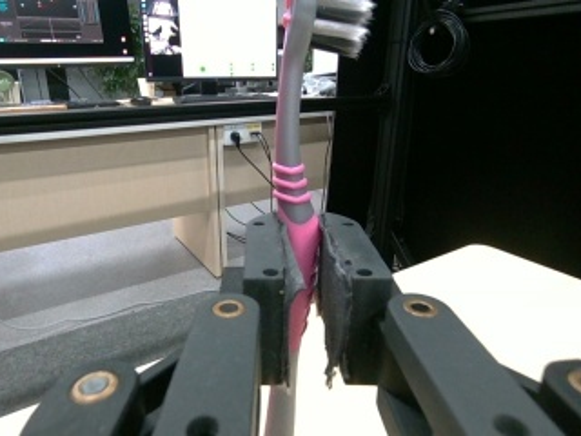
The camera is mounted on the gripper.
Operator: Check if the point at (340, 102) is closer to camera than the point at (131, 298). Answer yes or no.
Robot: Yes.
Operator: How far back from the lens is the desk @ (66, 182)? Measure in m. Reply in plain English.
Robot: Roughly 1.29 meters from the viewpoint.
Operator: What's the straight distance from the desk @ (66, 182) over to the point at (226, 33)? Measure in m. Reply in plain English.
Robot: Looks like 0.89 meters.
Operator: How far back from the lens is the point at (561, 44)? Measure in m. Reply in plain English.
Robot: Estimated at 0.97 meters.
